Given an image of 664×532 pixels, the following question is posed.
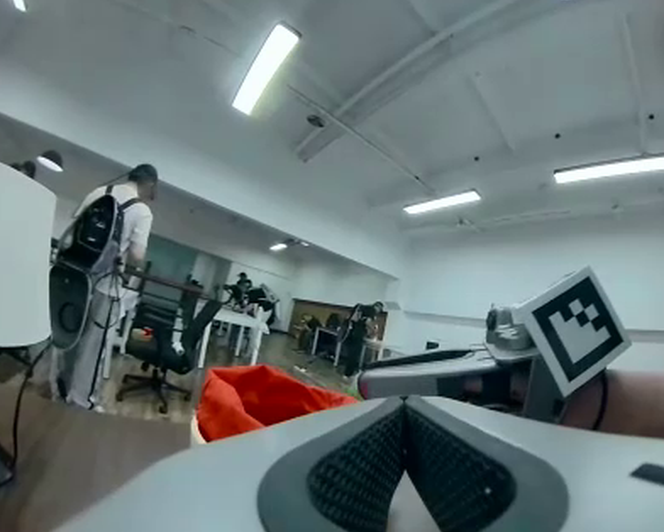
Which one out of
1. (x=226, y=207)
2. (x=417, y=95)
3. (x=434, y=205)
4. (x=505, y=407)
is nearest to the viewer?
(x=505, y=407)

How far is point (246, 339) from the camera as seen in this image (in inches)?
178.00

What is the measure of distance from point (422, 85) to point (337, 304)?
4.274 meters

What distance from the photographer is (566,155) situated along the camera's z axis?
6.543ft

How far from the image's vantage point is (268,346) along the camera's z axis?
524.2 cm

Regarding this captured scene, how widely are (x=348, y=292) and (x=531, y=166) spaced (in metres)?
4.053

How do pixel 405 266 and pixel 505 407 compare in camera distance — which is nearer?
pixel 505 407

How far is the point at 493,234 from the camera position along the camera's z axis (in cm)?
370.6

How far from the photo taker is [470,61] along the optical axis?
1798 millimetres

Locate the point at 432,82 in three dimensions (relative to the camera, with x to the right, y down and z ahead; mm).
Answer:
(944, -1937, 2184)

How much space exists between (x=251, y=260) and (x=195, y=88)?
341.3 cm

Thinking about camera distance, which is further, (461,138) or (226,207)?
(226,207)

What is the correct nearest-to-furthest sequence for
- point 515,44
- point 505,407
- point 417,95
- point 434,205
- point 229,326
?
1. point 505,407
2. point 515,44
3. point 417,95
4. point 434,205
5. point 229,326

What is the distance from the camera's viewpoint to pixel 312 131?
353.2 cm

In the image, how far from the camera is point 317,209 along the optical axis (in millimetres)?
4232

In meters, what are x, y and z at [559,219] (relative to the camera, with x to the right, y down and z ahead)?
(3.345, -0.745, 2.828)

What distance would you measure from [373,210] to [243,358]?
11.375 ft

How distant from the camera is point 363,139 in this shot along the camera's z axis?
270.8cm

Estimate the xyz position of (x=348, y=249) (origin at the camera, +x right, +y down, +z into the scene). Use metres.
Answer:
(0.273, -0.282, 4.473)

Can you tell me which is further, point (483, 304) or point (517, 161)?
point (483, 304)

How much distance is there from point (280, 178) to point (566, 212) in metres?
4.306

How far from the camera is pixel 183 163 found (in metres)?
3.298

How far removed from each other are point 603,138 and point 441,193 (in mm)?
2281
